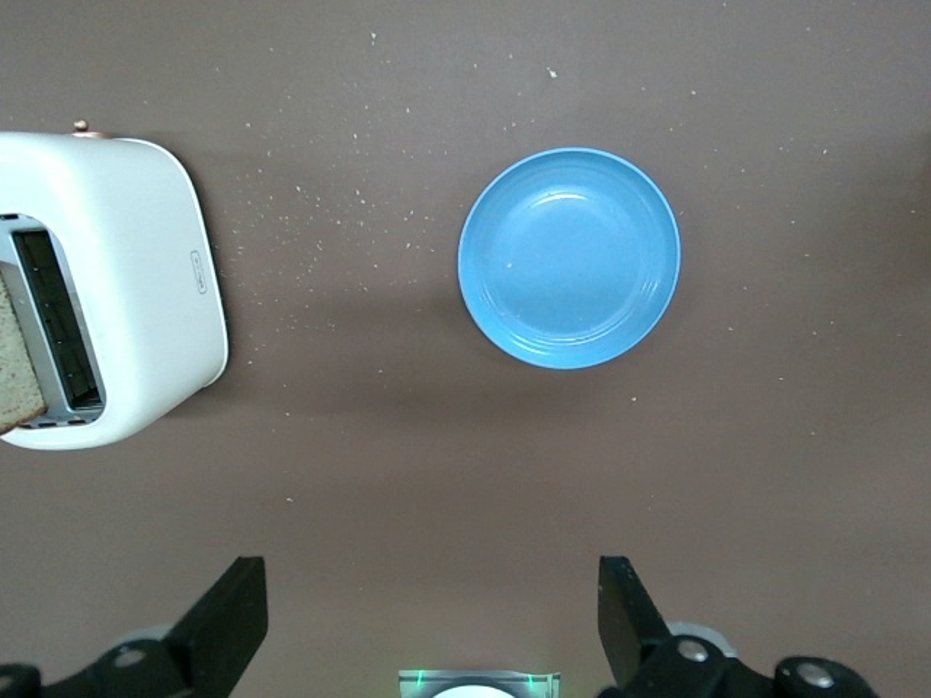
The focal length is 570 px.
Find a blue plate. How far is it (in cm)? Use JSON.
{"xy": [570, 239], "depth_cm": 51.3}
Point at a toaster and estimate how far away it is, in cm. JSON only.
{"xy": [108, 272], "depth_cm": 38.0}
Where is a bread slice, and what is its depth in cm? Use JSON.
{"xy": [21, 396], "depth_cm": 38.4}
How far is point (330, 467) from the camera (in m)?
0.597
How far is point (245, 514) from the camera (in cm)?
61.7
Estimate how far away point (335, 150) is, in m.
0.501
